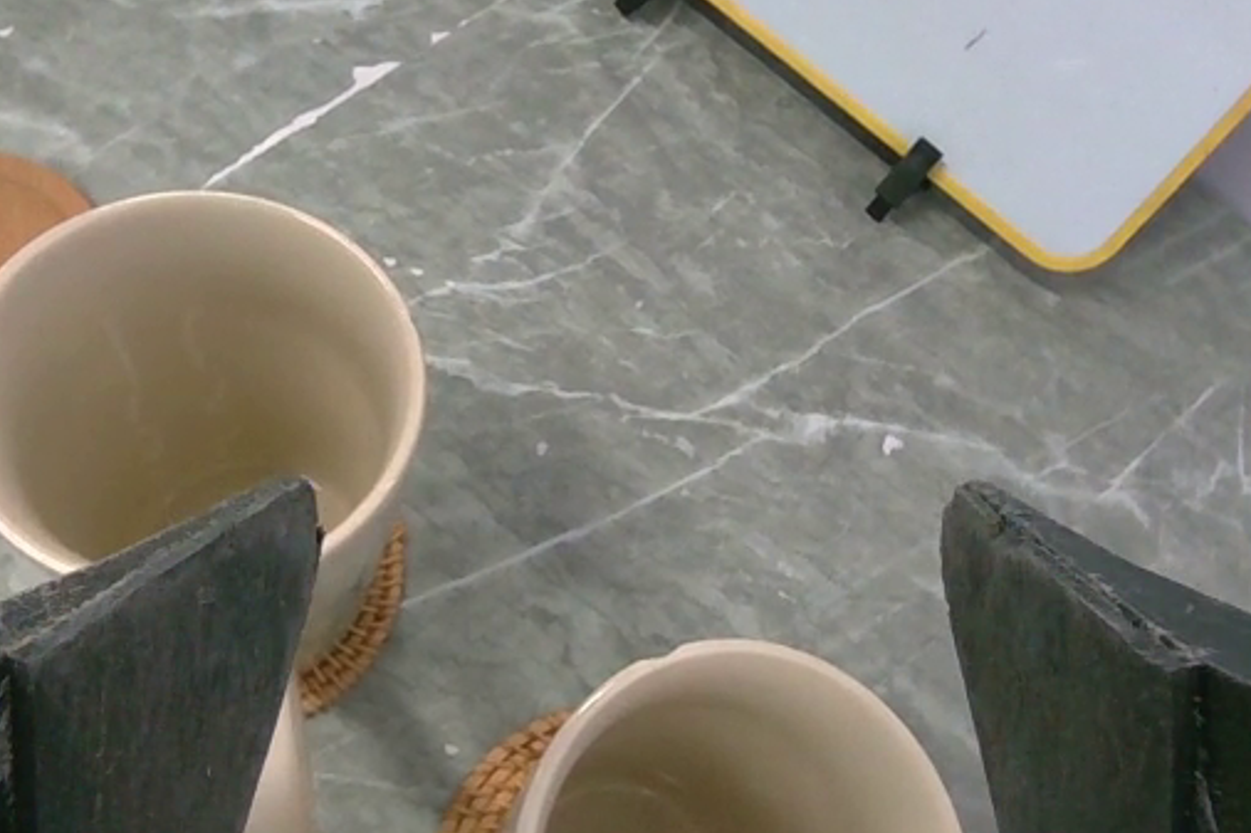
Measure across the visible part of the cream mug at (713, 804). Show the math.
Physical size ≈ 8.8 cm
Edges: (515, 804), (950, 804)
Apparent size = 950 − 515 = 435 px
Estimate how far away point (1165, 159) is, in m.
0.439
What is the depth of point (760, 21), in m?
0.483
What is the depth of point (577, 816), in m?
0.322
